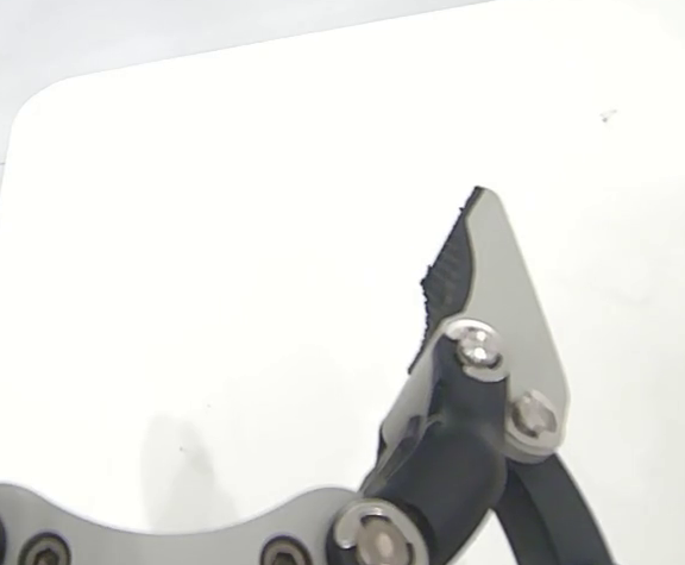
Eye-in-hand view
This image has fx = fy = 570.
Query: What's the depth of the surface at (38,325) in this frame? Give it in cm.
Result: The depth is 28.0 cm.
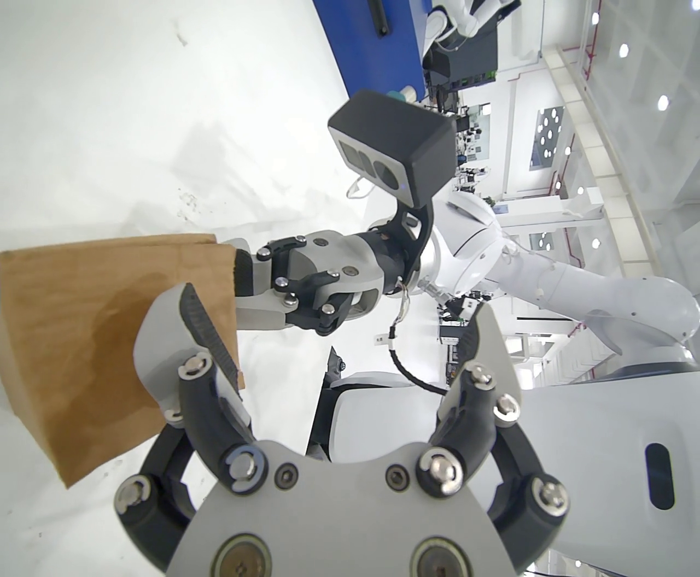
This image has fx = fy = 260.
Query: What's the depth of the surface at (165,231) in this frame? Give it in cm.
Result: The depth is 18.8 cm.
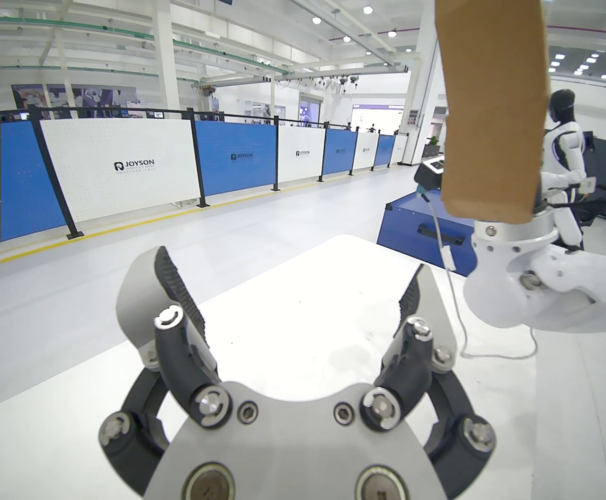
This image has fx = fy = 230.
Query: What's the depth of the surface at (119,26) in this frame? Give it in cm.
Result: The depth is 400.6 cm.
